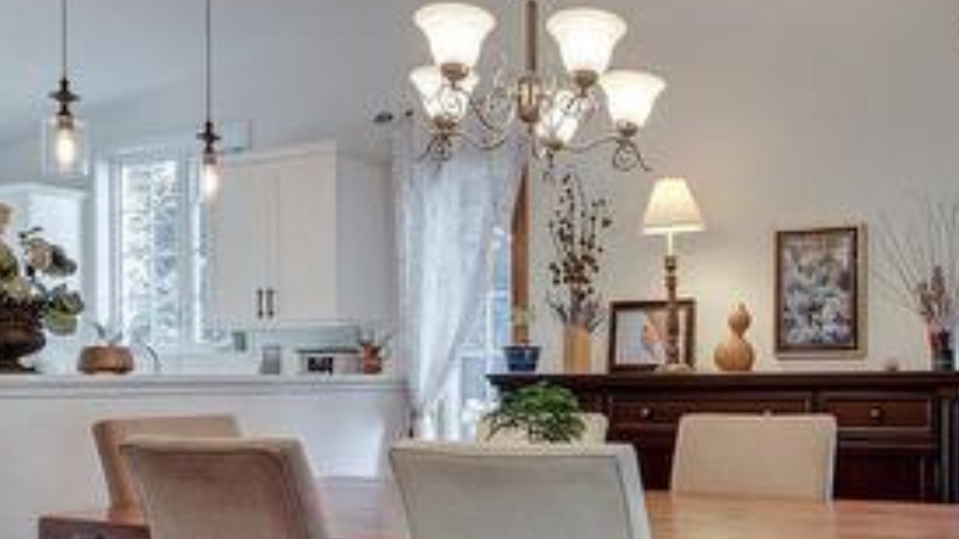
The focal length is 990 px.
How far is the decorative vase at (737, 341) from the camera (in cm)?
390.4
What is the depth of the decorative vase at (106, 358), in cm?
363.1
